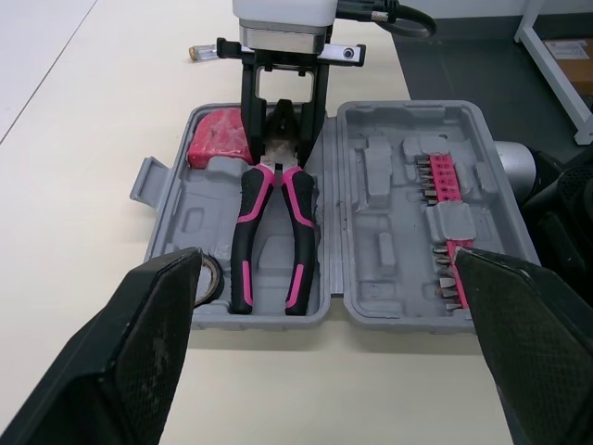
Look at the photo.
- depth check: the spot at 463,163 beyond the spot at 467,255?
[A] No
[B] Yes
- [B] Yes
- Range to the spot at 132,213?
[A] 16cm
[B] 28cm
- [B] 28cm
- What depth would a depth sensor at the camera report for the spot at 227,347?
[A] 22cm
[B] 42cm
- [A] 22cm
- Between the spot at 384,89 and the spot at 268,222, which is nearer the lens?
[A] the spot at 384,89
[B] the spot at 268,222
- [B] the spot at 268,222
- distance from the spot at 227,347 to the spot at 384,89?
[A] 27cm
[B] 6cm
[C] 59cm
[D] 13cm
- [A] 27cm
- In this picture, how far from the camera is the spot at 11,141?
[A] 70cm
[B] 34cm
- [B] 34cm
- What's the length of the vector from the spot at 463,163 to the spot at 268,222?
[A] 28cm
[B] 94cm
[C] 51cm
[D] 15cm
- [D] 15cm
